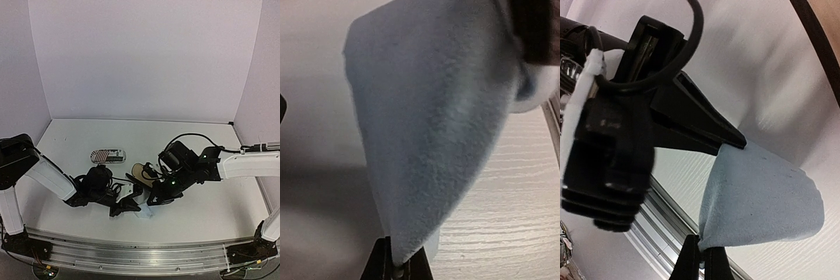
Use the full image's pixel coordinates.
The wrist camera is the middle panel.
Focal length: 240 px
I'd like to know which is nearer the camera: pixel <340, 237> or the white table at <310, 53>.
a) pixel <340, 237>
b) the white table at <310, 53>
a) pixel <340, 237>
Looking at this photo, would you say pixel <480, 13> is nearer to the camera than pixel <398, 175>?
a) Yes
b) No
a) Yes
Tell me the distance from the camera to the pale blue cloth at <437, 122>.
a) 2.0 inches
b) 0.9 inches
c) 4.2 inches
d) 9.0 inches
a) 2.0 inches
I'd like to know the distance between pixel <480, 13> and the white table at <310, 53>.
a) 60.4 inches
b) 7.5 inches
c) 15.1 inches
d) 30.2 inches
b) 7.5 inches
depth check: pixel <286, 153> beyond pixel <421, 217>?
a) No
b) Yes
b) Yes
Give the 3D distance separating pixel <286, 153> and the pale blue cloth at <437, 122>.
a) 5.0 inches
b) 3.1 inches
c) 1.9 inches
a) 5.0 inches
